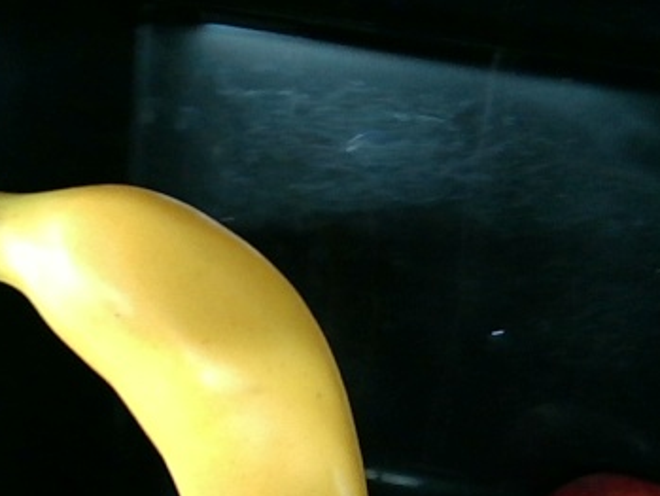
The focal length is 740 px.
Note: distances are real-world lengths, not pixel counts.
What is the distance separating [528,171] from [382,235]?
0.06m

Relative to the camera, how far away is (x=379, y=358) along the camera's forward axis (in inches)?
11.55

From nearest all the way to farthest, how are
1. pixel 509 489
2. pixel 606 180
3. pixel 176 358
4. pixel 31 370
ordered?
pixel 176 358 → pixel 31 370 → pixel 606 180 → pixel 509 489

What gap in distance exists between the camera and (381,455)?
0.989ft

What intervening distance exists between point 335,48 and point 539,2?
0.09 m

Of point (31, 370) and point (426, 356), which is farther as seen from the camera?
point (426, 356)

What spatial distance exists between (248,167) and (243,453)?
6.75 inches

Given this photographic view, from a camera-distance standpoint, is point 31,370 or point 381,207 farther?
point 381,207

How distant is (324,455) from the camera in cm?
12.7

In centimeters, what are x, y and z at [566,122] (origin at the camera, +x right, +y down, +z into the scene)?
(8.7, -4.6, 27.0)

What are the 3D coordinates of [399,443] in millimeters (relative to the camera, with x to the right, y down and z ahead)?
(29, 82, 300)

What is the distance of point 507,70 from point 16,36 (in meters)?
0.16

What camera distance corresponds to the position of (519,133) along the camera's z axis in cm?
27.2

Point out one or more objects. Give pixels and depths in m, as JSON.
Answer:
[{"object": "box", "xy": [61, 69], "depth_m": 0.224}, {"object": "yellow banana", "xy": [248, 447], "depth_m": 0.124}]

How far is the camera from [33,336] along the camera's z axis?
22.8 centimetres

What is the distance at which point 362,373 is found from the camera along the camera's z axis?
29.5 cm

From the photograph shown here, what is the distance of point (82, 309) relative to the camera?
0.13 metres

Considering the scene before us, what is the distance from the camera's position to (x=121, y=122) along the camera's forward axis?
27.5 centimetres
